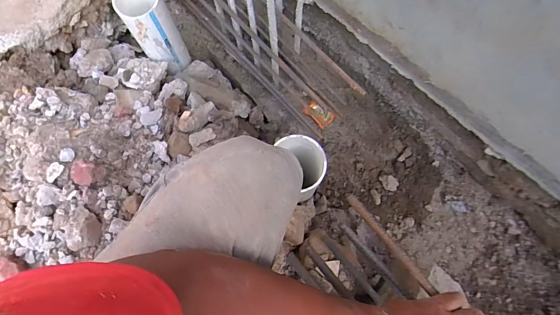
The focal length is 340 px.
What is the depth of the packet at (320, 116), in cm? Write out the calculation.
Edge pixels: (308, 103), (330, 123)
Actual span ≈ 8.6 cm
Apparent span = √((330 − 308)² + (123 − 103)²) = 30 px
Depth = focal length × actual span / apparent span = 340 × 8.6 / 30 = 97.5 cm
